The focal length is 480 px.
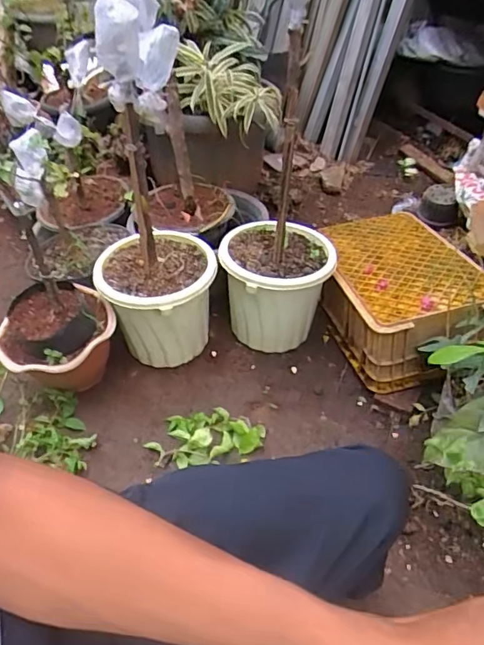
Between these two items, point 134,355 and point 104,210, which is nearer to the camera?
point 134,355

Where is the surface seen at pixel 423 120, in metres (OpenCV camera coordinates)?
(0.795, -0.885, 2.086)

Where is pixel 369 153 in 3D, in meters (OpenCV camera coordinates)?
(0.561, -0.741, 2.090)

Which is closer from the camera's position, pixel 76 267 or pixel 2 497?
pixel 2 497

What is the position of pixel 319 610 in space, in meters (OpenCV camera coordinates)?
(0.038, 0.140, 0.232)

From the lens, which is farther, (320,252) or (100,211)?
(100,211)

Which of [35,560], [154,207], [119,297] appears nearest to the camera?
[35,560]

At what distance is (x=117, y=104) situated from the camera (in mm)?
840

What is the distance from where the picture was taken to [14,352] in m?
1.015

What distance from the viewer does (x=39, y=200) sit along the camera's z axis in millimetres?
1062

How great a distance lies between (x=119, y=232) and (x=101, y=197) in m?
0.217

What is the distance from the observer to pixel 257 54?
1.465m

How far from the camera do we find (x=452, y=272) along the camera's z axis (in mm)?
1082

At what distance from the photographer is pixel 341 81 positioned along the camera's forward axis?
197.7cm

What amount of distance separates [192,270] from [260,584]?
881 millimetres

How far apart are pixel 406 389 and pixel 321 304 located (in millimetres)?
332

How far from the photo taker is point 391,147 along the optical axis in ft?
6.703

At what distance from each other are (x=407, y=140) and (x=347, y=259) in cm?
116.4

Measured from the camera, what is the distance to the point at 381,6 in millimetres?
1768

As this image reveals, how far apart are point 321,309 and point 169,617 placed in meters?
1.089

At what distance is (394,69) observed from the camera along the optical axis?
1969 mm

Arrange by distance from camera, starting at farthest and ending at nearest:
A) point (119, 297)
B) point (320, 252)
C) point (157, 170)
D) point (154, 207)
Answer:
1. point (157, 170)
2. point (154, 207)
3. point (320, 252)
4. point (119, 297)

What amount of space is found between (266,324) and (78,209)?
2.214ft
